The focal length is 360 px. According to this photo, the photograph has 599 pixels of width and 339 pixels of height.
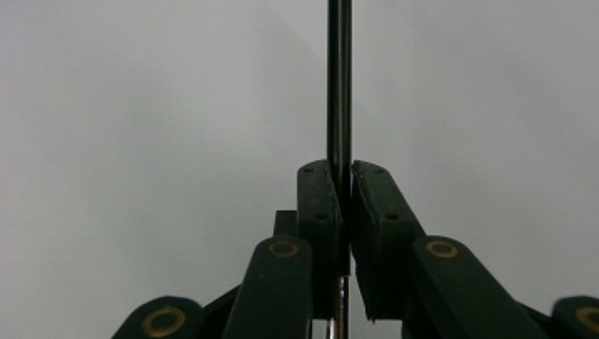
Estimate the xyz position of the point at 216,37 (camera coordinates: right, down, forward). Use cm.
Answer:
(-4.0, -6.3, 17.4)

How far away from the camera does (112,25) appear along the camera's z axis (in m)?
0.176

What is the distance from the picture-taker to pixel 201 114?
169mm

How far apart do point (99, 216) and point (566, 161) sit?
212 mm

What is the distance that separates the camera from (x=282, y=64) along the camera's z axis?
0.171 m

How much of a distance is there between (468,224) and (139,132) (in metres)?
0.154

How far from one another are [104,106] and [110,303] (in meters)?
0.089

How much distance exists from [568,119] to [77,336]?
23.8 cm

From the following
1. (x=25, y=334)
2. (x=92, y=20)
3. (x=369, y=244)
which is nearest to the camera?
(x=369, y=244)

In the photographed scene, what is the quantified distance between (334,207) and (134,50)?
0.473 feet

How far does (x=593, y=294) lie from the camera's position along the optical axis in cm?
15.2

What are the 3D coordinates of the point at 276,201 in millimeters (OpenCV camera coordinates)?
(-10, 14, 162)

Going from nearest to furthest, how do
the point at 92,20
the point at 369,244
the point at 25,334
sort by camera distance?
the point at 369,244, the point at 25,334, the point at 92,20

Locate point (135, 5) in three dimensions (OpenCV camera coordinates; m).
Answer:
(-0.080, -0.080, 0.178)

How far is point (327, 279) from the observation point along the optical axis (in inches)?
3.03

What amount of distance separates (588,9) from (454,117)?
3.44 inches

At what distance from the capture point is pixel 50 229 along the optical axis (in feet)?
0.533

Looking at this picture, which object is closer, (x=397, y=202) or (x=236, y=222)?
(x=397, y=202)

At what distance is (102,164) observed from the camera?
16.6 cm

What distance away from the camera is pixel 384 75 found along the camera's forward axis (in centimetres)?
16.9

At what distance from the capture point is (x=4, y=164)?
0.167 meters

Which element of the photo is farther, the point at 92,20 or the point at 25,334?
the point at 92,20
